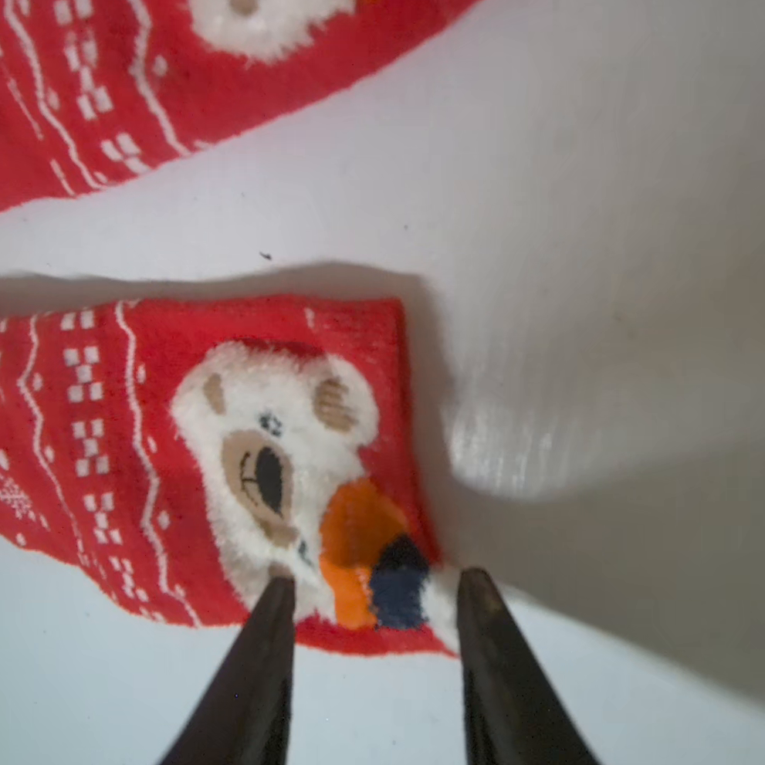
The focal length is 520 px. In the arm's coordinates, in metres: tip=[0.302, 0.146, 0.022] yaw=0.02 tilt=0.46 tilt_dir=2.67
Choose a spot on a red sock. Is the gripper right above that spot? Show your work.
Red sock: at (182, 445)
Where the gripper would land: (376, 586)
Gap right in the image ≈ -0.048 m
Gap up in the image ≈ 0.018 m
Image right, in the arm's axes = (cos(yaw), sin(yaw)) = (cos(0.02), sin(0.02)) = (1.000, 0.020)
Image up, in the arm's axes = (-sin(yaw), cos(yaw)) = (-0.020, 1.000)
Move = gap right × image right + gap up × image up = -0.048 × (1.000, 0.020) + 0.018 × (-0.020, 1.000) = (-0.048, 0.017) m
Target = tip + move = (0.302, 0.146) + (-0.048, 0.017) = (0.254, 0.163) m
Length of the move = √((-0.048)² + 0.017²) = 0.051 m
Lined up (within 0.02 m)? 0.051 ≥ 0.02, so no
